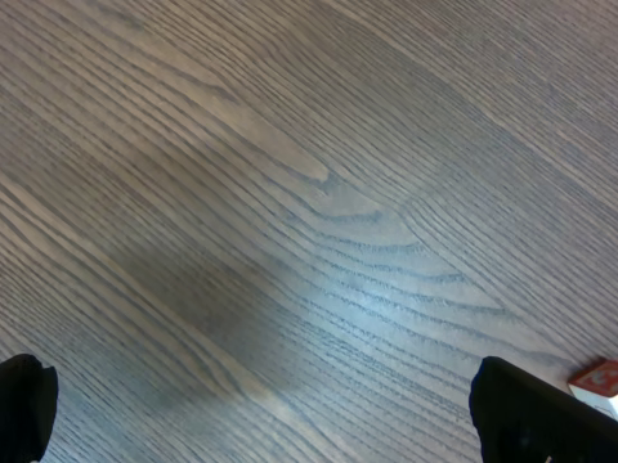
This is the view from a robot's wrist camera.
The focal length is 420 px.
- I need to know whether the cube at x=614, y=387 is less than 10 centimetres from the hand's fingertips. (Y/N)
- N
